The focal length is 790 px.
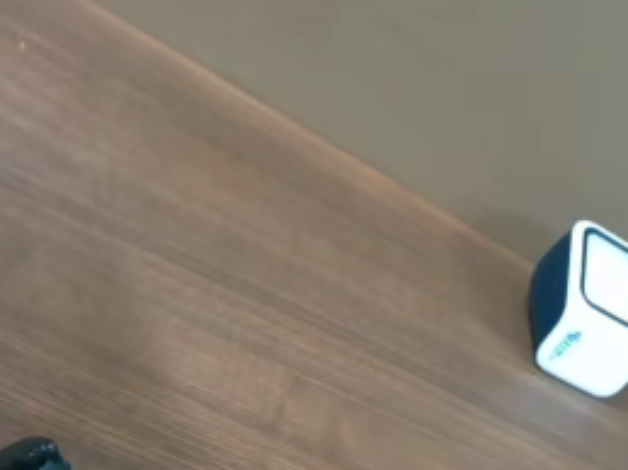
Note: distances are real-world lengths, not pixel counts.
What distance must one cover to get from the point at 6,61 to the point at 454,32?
33.1cm

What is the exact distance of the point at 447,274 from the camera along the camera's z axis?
2.158ft

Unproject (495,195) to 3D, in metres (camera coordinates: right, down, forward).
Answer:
(0.170, -0.037, 0.717)

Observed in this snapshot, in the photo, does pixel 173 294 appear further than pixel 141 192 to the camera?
No

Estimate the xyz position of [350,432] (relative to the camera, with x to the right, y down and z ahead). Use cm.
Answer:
(2.4, 11.8, 48.0)

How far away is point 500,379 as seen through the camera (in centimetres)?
59.0

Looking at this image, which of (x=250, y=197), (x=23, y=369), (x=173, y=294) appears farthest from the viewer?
(x=250, y=197)

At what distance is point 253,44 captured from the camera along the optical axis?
0.68 m

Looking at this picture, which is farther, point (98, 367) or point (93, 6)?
point (93, 6)

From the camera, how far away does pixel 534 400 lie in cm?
59.3

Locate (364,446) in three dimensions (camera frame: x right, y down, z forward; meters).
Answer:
(0.032, 0.126, 0.477)

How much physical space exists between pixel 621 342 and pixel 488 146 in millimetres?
207

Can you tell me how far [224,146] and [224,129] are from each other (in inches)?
0.89

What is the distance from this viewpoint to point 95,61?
621 mm

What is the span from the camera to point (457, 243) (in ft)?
2.30

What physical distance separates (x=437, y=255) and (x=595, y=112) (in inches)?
7.29

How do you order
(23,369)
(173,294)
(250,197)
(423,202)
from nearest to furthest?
(23,369) < (173,294) < (250,197) < (423,202)

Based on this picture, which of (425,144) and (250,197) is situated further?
(425,144)

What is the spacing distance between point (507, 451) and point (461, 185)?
267 mm

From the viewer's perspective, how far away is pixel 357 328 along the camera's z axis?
55.2cm

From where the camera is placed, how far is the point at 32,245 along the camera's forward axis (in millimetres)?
466

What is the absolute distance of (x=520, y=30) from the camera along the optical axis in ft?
2.05
